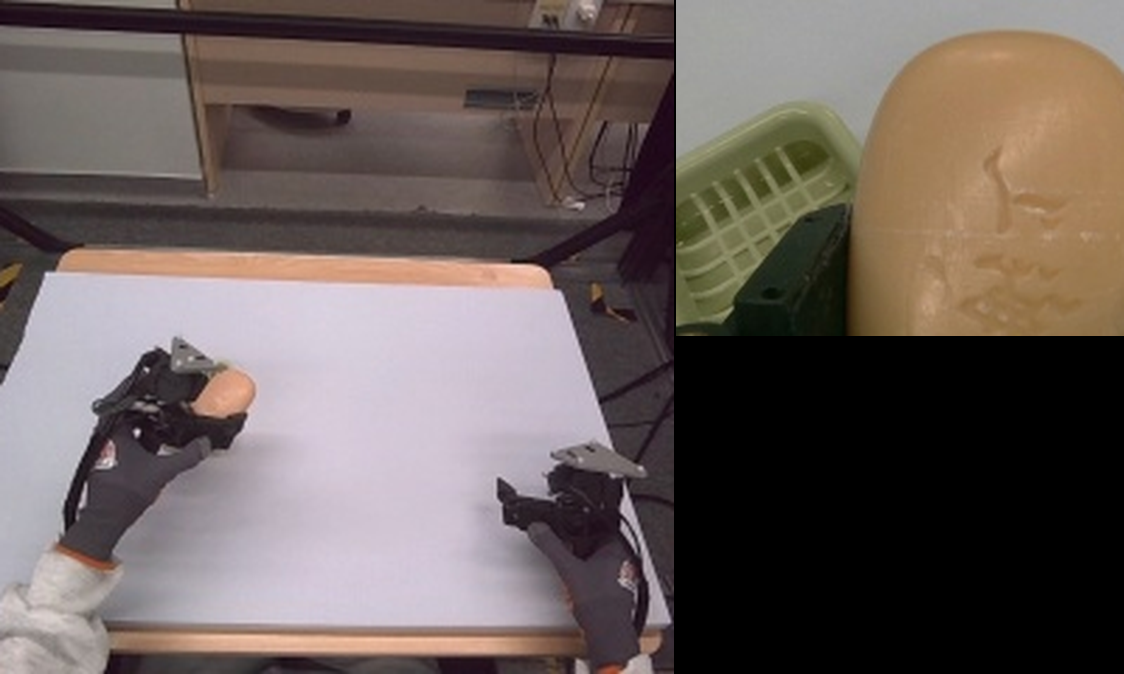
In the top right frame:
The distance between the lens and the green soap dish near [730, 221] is 20.2 cm.
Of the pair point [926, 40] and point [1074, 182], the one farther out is point [926, 40].
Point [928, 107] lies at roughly 8.6 cm from the camera.
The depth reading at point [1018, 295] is 7.2 cm.
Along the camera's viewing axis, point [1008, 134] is 8.0 cm out.
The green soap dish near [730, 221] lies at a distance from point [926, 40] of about 12.2 cm.
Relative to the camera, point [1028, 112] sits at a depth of 8.1 cm.
